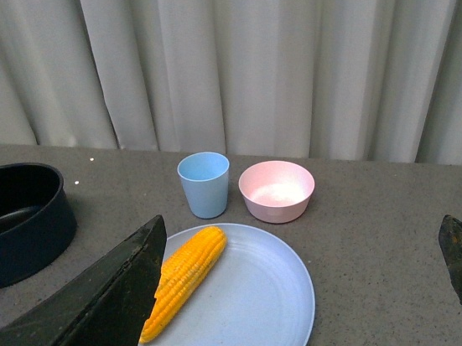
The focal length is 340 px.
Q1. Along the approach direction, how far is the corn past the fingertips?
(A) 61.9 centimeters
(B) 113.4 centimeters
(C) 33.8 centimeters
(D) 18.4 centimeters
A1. (D)

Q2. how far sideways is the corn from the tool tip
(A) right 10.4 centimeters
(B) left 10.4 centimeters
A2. (B)

